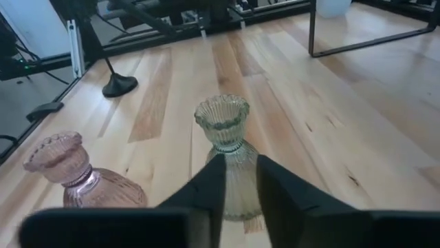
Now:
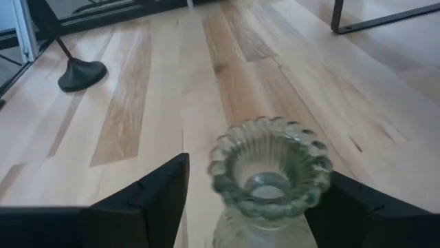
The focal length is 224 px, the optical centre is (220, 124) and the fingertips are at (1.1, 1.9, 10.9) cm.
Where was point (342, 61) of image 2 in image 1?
[312, 76]
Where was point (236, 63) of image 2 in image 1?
[235, 77]
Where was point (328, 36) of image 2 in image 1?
[305, 58]
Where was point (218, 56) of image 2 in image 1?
[222, 72]
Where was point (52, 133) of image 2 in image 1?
[99, 124]
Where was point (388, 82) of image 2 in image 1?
[341, 90]
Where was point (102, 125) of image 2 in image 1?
[135, 118]
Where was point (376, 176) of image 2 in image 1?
[318, 146]
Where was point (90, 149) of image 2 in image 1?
[127, 133]
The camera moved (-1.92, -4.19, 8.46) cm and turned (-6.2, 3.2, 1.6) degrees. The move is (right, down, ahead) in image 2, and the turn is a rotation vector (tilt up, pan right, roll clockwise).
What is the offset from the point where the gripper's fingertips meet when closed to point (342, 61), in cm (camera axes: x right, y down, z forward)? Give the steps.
Same point in image 1: (312, 76)
Lens distortion: small
Corrected for the turn = (312, 76) rotated by (6.2, -3.2, -1.6) degrees = (298, 49)
Disparity in x = 298 - 342 = -44 px
Pixels from centre = 298 - 220 = 78 px
Depth = (focal length * move right - pixels from centre * move ahead) / disparity = (224 * (-1.92) - 78 * 8.46) / (-44) = (-430.08 - 659.88) / (-44) = -1089.96 / (-44) = 24.8 cm
Right of the camera ≈ 13.7 cm
Down from the camera ≈ -7.0 cm
From the fingertips = (right, down, depth) - fingertips = (13.7, -7.0, 24.8) - (1.1, 1.9, 10.9) = (12.6, -8.9, 13.9) cm
Between the fingers? no
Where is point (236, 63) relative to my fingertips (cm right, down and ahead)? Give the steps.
Same point in image 1: (235, 77)
Lens distortion: small
Corrected for the turn = (235, 77) rotated by (6.2, -3.2, -1.6) degrees = (221, 51)
Disparity in x = 221 - 236 = -15 px
Pixels from centre = 221 - 220 = 1 px
Depth = (focal length * move right - pixels from centre * move ahead) / disparity = (224 * (-1.92) - 1 * 8.46) / (-15) = (-430.08 - 8.46) / (-15) = -438.54 / (-15) = 29.2 cm
Right of the camera = (x - centre x) * depth / focal length = (236 - 220) * 29.2 / 224 = 2.1 cm
Down from the camera = (y - centre y) * depth / focal length = (63 - 124) * 29.2 / 224 = -8.0 cm
From the fingertips = (right, down, depth) - fingertips = (2.1, -8.0, 29.2) - (1.1, 1.9, 10.9) = (1.0, -9.9, 18.3) cm
Between the fingers? no
